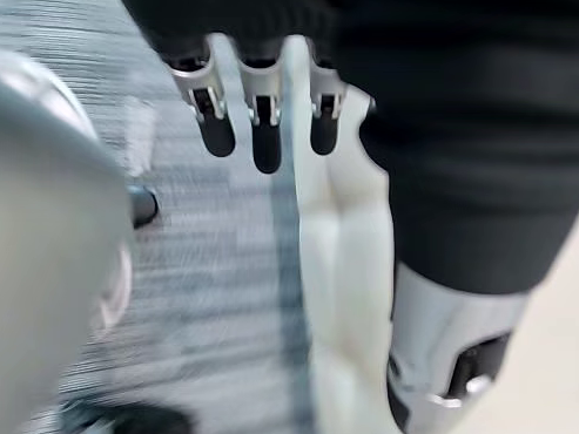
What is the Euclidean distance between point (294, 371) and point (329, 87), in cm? 56.0
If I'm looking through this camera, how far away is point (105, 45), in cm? 58.0
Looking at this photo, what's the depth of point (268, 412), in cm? 58.8
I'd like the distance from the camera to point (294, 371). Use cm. 60.7
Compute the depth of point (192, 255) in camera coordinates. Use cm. 58.4
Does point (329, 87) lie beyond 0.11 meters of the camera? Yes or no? yes
